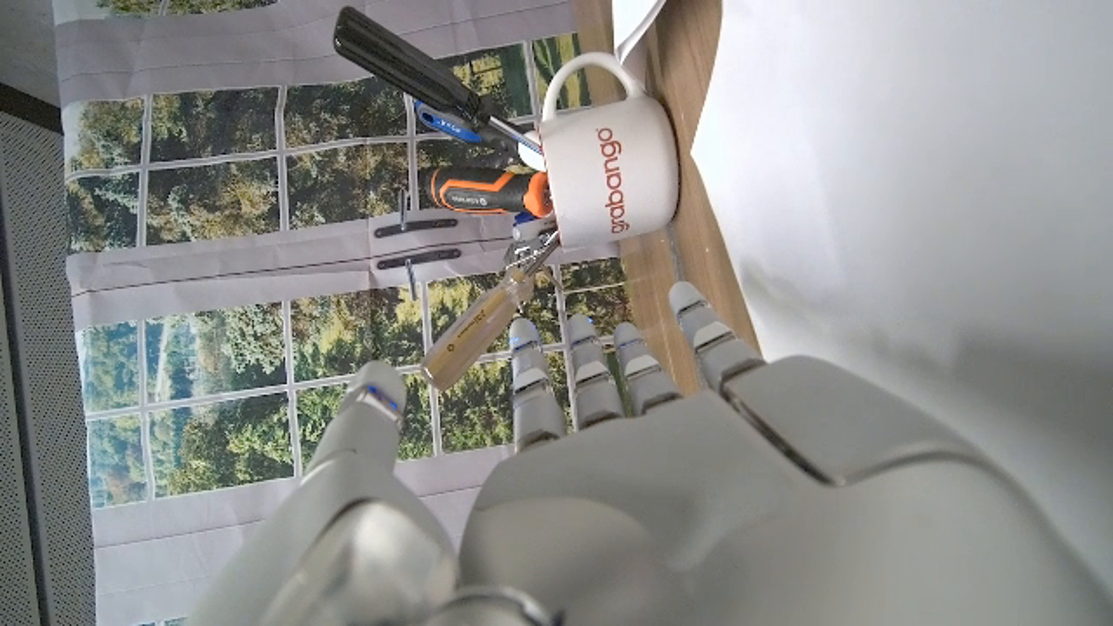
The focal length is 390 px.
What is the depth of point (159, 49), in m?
0.631
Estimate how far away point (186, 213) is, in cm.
57.6
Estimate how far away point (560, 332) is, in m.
0.571
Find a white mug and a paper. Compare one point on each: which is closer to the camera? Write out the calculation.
White mug: at (609, 166), depth ~ 25.8 cm
Paper: at (922, 192), depth ~ 9.5 cm
Comparison: 9.5 < 25.8
Answer: paper
